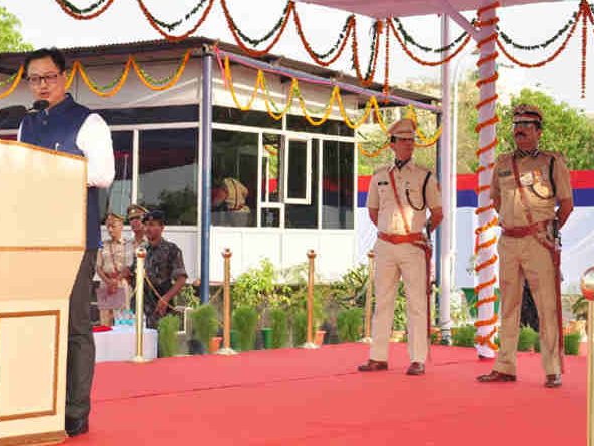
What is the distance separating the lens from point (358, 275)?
1689 cm

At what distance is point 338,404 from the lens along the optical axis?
727 centimetres

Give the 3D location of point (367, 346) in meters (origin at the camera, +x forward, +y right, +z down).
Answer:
(11.91, 0.69, 1.20)

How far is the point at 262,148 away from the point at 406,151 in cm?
836

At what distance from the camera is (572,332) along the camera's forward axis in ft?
42.8

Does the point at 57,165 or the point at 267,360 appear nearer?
the point at 57,165

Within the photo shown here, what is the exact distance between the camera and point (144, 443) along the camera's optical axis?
563 cm

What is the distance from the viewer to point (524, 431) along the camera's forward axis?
624 cm

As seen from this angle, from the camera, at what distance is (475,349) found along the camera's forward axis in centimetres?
1167

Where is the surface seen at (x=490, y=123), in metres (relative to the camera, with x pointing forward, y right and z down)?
(10.37, 1.65, -0.85)

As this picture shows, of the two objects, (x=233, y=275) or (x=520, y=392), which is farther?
(x=233, y=275)

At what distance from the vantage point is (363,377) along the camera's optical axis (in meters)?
8.90

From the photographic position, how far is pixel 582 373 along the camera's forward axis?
9.36 meters

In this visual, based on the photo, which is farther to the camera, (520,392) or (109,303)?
(109,303)

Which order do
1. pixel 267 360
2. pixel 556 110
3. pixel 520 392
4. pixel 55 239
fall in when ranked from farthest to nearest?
pixel 556 110 → pixel 267 360 → pixel 520 392 → pixel 55 239

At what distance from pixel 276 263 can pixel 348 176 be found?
2631 mm

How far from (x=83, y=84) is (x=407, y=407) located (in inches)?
425

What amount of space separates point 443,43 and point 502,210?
19.0 ft

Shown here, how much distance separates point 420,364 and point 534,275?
123cm

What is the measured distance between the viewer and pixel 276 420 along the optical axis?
651 centimetres

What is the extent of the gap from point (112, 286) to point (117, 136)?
508 cm

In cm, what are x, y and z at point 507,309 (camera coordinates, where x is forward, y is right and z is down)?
(860, 149, 61)

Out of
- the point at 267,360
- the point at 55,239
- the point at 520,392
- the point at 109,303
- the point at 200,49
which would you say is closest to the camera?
the point at 55,239
